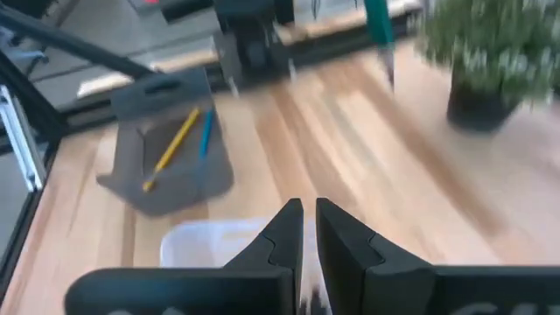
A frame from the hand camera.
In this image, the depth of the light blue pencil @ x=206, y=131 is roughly 43.3 centimetres.
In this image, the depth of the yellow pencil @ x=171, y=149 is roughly 41.3 centimetres.
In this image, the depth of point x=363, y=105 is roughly 43.0 centimetres.
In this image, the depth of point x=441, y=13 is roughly 27.8 centimetres.
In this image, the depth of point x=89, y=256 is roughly 32.4 centimetres.
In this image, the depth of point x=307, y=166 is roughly 36.9 centimetres.
